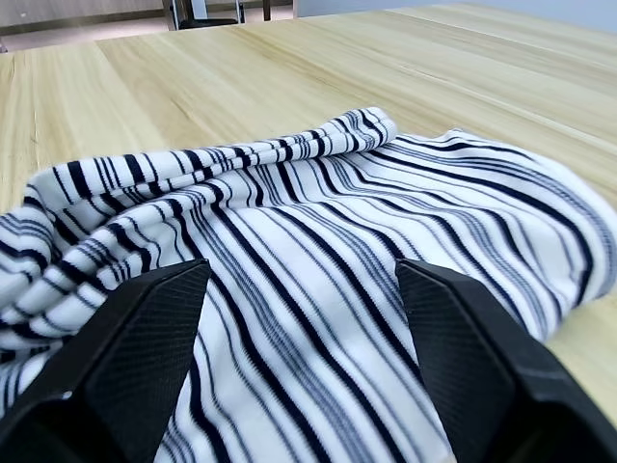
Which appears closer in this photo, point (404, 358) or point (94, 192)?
point (404, 358)

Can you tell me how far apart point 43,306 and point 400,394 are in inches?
5.55

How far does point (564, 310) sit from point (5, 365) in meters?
0.22

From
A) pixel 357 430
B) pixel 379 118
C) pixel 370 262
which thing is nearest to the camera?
pixel 357 430

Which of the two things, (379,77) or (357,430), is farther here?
(379,77)

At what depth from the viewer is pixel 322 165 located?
19.5 cm

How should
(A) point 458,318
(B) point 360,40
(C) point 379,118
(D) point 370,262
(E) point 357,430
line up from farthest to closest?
(B) point 360,40, (C) point 379,118, (D) point 370,262, (E) point 357,430, (A) point 458,318

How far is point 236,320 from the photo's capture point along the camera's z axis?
0.12 metres

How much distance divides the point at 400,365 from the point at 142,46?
55.4cm

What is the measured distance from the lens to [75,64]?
375mm

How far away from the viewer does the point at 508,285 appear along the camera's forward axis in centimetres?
12.2

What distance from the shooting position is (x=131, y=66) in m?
0.37

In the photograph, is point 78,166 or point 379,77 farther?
point 379,77

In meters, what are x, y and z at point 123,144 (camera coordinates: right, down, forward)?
(-0.143, -0.081, 0.227)

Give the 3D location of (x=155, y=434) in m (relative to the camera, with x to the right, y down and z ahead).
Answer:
(-0.036, 0.043, 0.068)

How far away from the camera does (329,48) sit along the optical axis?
0.43m

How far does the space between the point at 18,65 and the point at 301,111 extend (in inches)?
15.99

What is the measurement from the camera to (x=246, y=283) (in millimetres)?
125

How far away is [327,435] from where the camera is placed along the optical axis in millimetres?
93

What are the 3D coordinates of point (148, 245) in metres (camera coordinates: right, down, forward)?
(-0.077, -0.001, 0.141)

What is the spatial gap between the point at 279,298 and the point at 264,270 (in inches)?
0.62

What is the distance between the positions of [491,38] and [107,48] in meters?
0.61

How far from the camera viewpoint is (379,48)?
0.43m
